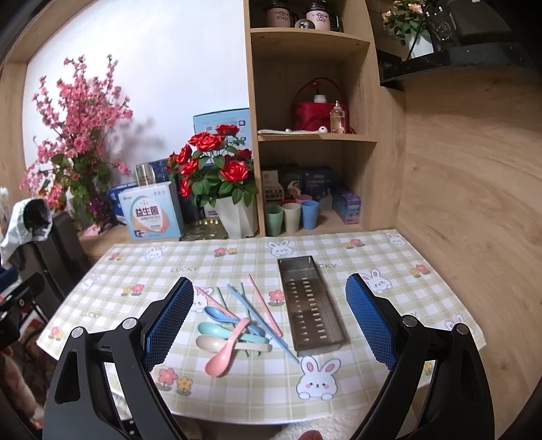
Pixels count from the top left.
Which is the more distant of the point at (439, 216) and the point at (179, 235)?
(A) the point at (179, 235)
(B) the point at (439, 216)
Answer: (A) the point at (179, 235)
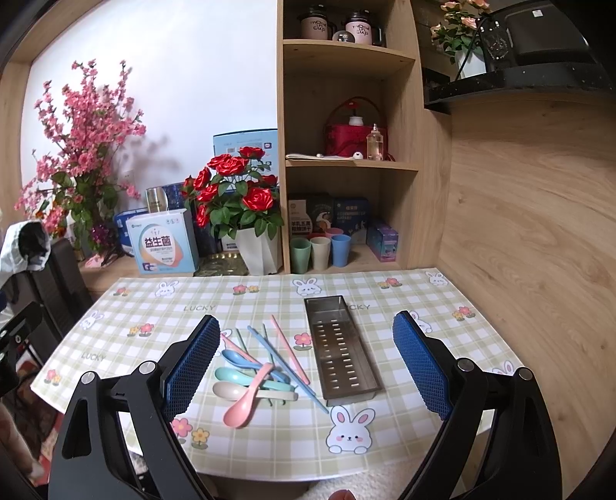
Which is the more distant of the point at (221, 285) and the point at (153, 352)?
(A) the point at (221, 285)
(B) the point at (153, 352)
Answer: (A) the point at (221, 285)
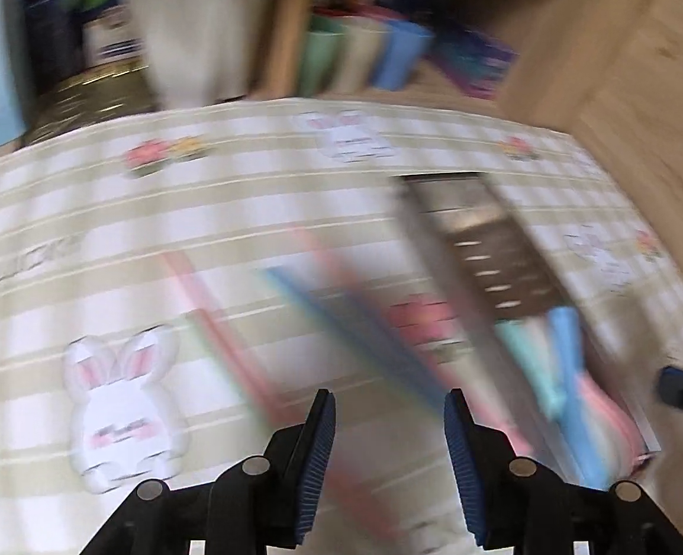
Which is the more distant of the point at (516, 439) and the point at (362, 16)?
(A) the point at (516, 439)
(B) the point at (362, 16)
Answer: (B) the point at (362, 16)
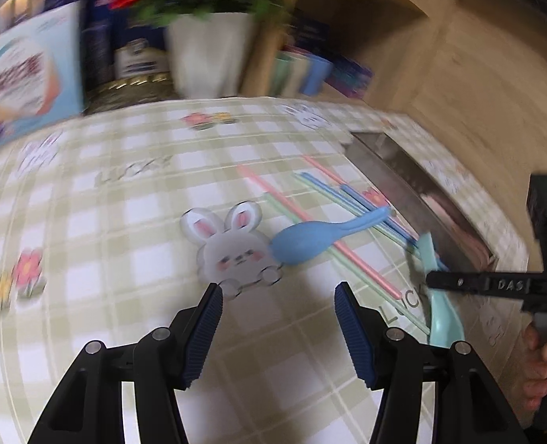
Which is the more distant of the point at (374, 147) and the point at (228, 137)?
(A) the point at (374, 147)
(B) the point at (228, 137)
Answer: (A) the point at (374, 147)
